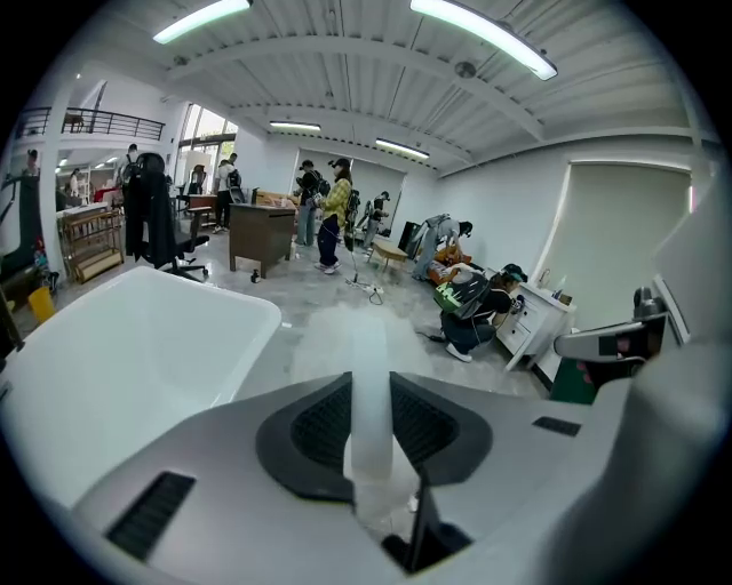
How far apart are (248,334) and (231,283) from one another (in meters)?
1.433

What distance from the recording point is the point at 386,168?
4.649m

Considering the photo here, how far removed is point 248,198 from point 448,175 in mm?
6042

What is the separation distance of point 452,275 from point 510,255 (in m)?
0.934

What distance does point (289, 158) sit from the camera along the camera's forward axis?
13.498 ft

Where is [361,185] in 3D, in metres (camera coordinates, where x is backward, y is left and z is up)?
(-4.887, 0.168, 3.276)

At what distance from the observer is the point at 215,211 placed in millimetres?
2761

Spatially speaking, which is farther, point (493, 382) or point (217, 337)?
point (493, 382)

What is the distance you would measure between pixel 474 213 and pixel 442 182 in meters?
2.245

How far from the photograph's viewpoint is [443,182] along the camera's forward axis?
4392 millimetres

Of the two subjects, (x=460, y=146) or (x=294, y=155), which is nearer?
(x=460, y=146)

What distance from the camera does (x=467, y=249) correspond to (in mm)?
3067

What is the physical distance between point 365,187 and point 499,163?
3723 mm

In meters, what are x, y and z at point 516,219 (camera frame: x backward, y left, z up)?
(-1.991, -2.217, 1.056)

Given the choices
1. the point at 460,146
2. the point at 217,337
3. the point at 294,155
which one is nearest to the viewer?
the point at 217,337

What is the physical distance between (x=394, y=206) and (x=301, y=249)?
137.66 inches

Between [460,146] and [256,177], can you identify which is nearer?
[460,146]

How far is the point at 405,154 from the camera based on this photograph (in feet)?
13.654

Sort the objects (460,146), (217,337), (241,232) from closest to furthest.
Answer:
1. (217,337)
2. (241,232)
3. (460,146)

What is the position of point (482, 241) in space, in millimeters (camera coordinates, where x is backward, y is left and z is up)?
(-2688, -2042, 875)

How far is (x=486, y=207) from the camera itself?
2.642m

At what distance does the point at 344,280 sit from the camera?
2.246 m

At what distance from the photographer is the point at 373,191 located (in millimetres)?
4965
